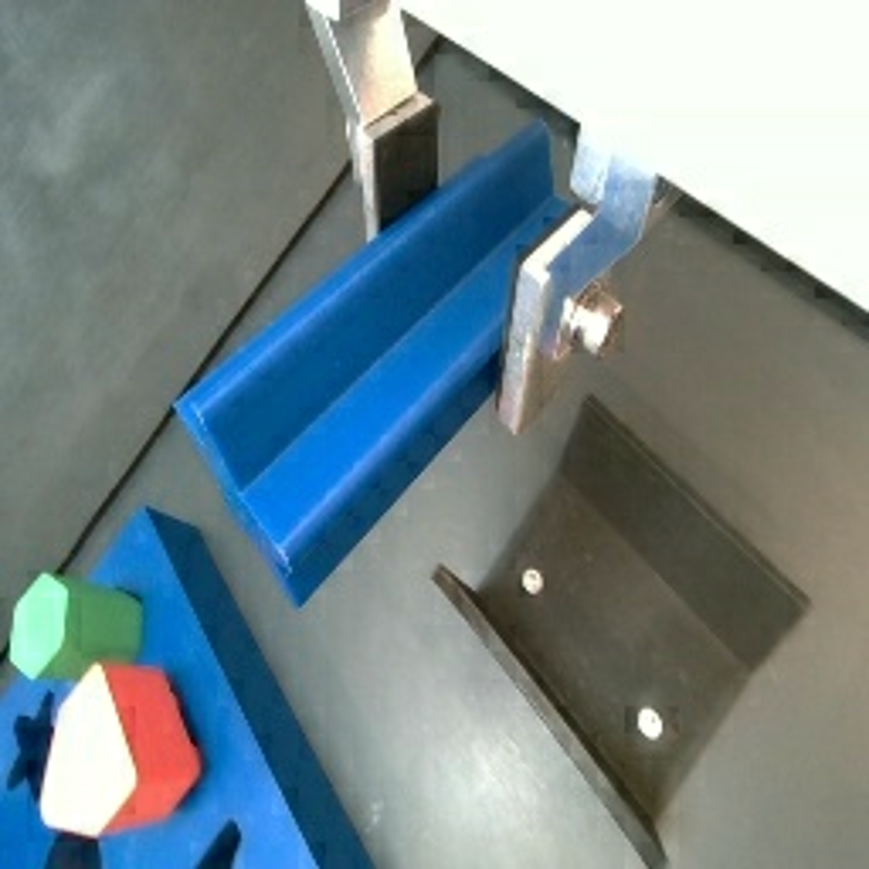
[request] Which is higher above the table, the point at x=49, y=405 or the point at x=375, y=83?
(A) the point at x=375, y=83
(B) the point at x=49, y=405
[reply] A
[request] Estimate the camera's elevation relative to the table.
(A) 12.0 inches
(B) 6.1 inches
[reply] A
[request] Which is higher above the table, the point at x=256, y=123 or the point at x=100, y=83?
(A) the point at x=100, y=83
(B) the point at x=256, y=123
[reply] A
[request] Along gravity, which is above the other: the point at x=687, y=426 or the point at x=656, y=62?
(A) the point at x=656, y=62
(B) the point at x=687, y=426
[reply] A
